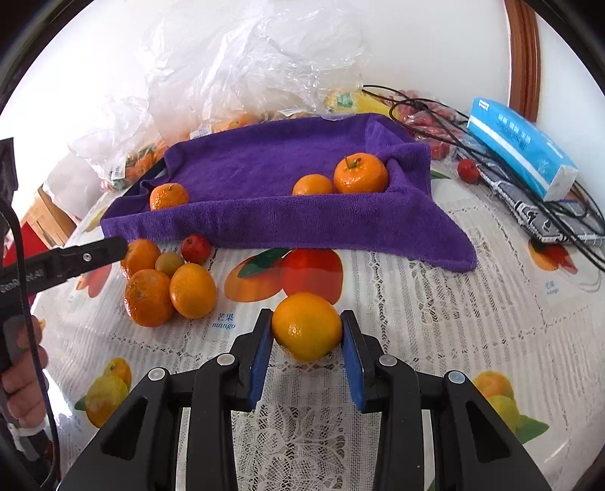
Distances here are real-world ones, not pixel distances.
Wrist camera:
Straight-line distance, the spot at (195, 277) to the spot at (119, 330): 10 cm.
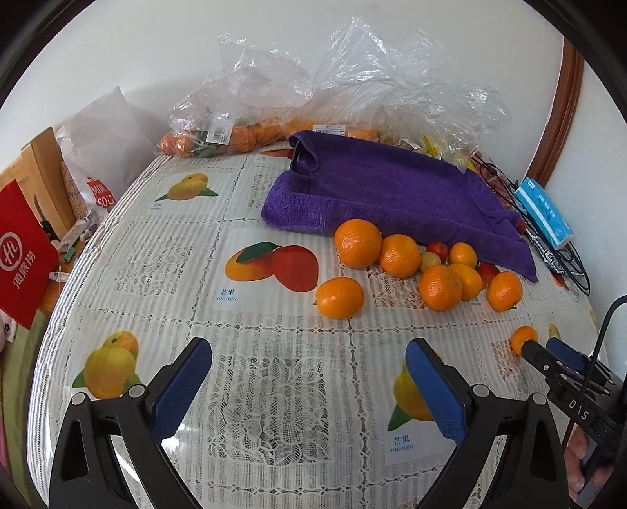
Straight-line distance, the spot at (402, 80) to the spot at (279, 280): 26 cm.
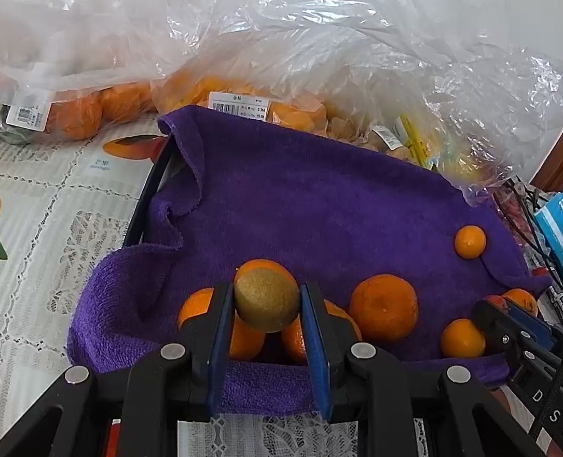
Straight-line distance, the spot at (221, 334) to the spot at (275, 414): 7 cm.
